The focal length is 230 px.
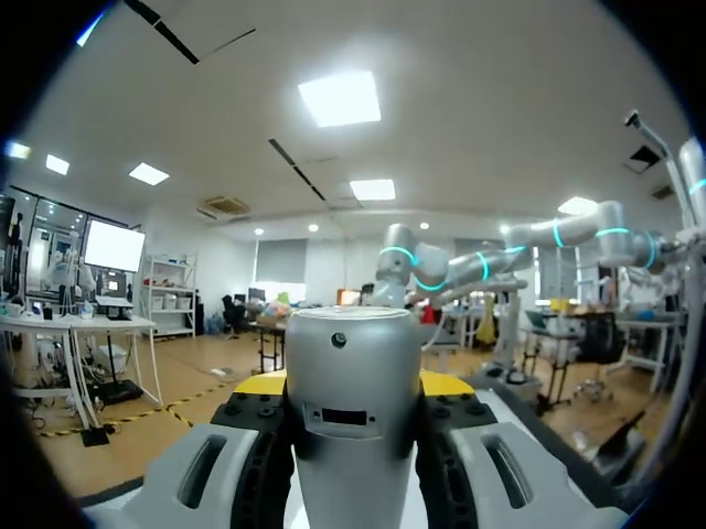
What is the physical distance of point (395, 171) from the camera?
281.2cm

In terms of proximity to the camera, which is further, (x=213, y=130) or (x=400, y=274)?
(x=213, y=130)

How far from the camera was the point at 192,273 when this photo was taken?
4.208 metres

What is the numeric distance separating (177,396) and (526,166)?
15.147 feet

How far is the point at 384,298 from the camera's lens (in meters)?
0.563

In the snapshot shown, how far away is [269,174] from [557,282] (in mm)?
6166

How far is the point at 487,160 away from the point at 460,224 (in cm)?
216.7

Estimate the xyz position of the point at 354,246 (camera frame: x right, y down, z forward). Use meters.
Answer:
(-0.085, -0.612, 5.447)

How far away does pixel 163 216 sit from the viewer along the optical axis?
135.32 inches

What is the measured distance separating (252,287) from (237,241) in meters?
1.273

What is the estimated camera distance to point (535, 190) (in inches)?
103.64

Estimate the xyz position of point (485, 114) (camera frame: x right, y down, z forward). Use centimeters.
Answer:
(116.3, -144.7, 153.0)

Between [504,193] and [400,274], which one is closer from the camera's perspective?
[400,274]

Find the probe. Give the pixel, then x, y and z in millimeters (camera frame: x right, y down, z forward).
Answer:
(353, 420), at (-2, 54, 72)

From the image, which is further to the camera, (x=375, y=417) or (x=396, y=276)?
(x=396, y=276)

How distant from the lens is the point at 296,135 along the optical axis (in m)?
2.069

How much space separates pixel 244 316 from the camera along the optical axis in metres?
4.968

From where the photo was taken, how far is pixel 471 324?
173.00 inches
